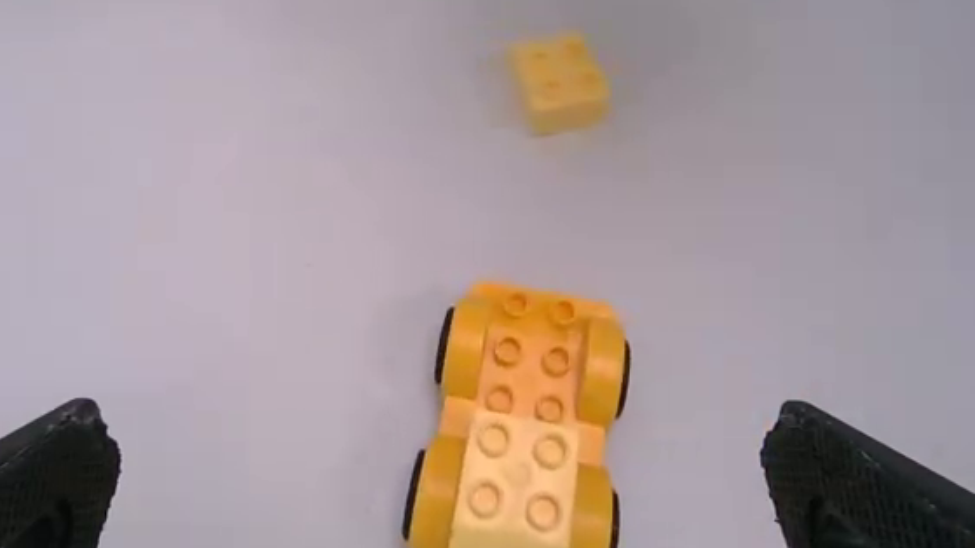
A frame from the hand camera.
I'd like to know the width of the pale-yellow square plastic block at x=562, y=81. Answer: To grasp the pale-yellow square plastic block at x=562, y=81, the gripper must open about 35 mm.
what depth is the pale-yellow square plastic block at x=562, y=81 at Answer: Measured from the camera, the pale-yellow square plastic block at x=562, y=81 is 280 mm away.
